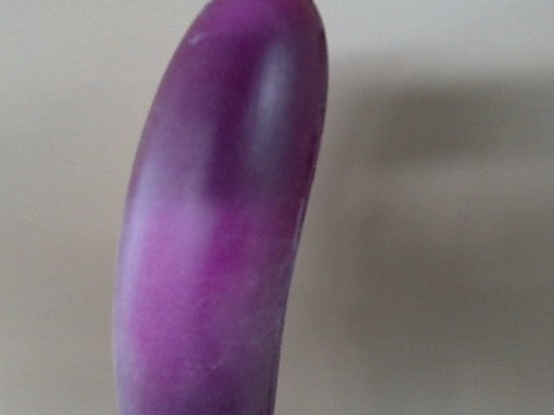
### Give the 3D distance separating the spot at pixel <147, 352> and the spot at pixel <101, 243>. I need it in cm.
18.7

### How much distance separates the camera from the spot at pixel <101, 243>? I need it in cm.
28.0

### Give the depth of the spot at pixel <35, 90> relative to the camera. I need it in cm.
26.0

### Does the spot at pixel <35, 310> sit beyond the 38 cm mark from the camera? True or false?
false

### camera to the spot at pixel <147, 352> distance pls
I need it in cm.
10.5

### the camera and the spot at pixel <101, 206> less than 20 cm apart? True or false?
false

